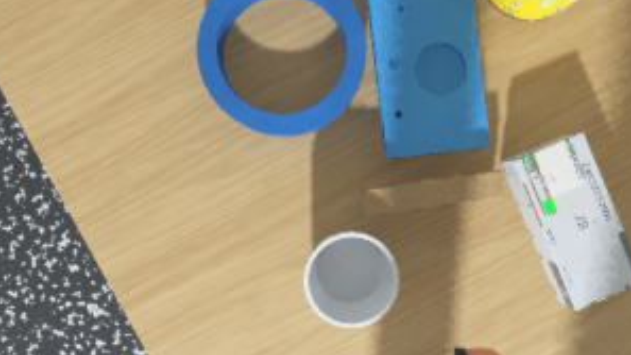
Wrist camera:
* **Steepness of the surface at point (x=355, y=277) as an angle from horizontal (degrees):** 0 degrees
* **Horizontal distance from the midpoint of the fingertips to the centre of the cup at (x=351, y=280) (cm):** 2.6 cm
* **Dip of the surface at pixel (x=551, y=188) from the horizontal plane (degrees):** 0 degrees
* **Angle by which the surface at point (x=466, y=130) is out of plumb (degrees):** 90 degrees
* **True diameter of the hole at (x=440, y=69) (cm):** 3.2 cm
